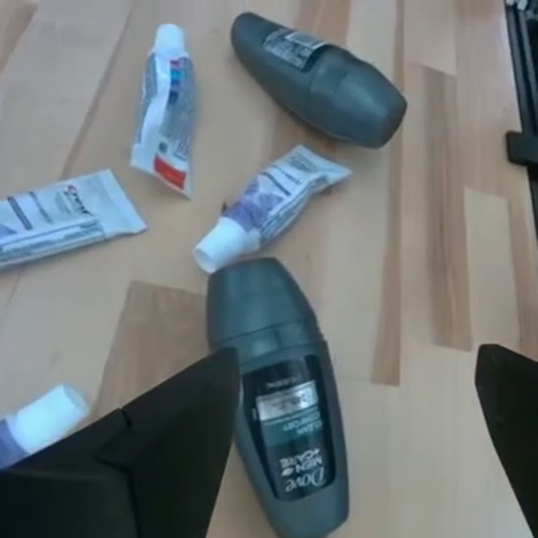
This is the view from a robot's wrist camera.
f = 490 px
**To slide the tube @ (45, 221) until it touches the dark grey bottle @ (322, 82), which way, right or left, must the tube be pushed as seen in the image?**
right

**Turned a quarter turn counterclockwise, would the dark grey bottle @ (322, 82) sit above the tube in the picture?**
yes

